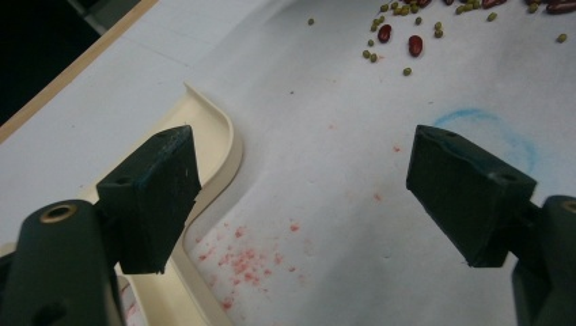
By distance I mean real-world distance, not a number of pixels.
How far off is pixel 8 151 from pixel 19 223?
0.116 m

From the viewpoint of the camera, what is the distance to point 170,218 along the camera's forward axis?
0.279 feet

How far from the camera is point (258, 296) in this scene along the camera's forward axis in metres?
0.145

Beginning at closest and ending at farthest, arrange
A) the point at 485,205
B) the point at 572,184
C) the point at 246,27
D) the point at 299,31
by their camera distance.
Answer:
1. the point at 485,205
2. the point at 572,184
3. the point at 299,31
4. the point at 246,27

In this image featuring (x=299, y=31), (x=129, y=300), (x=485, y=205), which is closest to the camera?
(x=485, y=205)

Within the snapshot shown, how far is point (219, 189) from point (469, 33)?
7.15 inches

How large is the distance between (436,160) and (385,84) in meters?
0.106

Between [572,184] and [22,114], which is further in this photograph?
[22,114]

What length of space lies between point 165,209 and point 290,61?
0.566 ft

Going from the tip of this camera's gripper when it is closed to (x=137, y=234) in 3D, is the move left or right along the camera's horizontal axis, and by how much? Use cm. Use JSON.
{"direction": "left", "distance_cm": 4.2}

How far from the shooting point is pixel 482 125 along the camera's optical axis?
15.0 centimetres

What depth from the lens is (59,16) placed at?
1.327 meters

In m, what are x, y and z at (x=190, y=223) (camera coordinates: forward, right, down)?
(0.180, -0.059, 0.037)

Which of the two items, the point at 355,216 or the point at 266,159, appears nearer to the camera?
the point at 355,216

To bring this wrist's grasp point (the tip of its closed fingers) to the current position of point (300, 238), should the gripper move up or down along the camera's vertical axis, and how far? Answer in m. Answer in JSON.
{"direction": "down", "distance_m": 0.044}

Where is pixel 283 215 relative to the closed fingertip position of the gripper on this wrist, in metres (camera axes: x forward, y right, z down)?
(0.055, -0.007, 0.033)

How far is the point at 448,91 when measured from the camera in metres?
0.166

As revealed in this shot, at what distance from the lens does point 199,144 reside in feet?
0.691

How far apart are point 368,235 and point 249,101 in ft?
0.427

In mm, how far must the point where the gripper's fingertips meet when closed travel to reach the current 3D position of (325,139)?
74

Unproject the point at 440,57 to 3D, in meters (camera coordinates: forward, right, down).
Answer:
(0.179, 0.093, -0.064)

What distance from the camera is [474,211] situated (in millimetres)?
77

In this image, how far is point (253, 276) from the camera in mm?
151

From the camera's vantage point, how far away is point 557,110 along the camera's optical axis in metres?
0.141

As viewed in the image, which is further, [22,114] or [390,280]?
[22,114]

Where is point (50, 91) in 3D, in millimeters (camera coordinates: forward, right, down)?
(388, -315, -95)

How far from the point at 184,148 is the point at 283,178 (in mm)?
86
